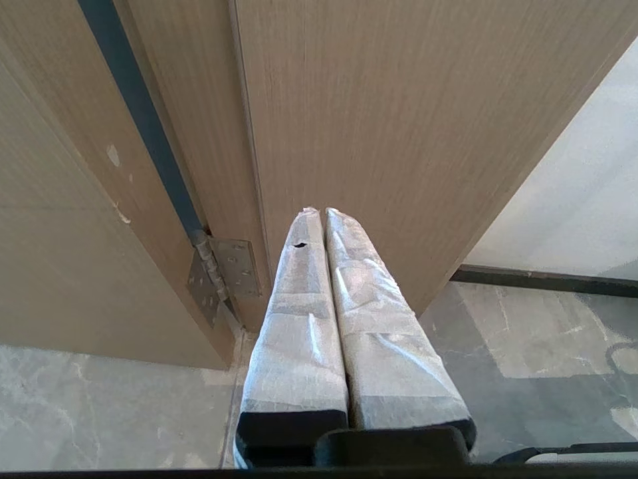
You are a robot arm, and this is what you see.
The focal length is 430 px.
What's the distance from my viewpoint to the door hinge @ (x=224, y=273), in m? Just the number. 0.507
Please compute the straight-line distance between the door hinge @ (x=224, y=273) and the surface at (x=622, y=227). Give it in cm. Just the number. 55.2
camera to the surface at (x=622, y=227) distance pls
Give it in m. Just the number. 0.635
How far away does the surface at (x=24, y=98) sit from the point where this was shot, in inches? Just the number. 7.4
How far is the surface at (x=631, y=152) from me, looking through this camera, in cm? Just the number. 50.3
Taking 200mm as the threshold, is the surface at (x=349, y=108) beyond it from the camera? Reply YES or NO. YES
